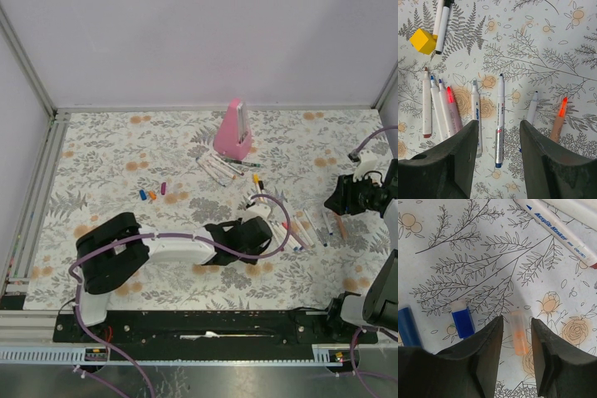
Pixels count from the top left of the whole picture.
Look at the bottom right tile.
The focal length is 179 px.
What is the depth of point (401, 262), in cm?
14.1
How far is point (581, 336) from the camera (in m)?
0.174
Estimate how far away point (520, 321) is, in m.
0.163
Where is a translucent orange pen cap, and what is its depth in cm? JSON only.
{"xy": [519, 332], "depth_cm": 16.4}
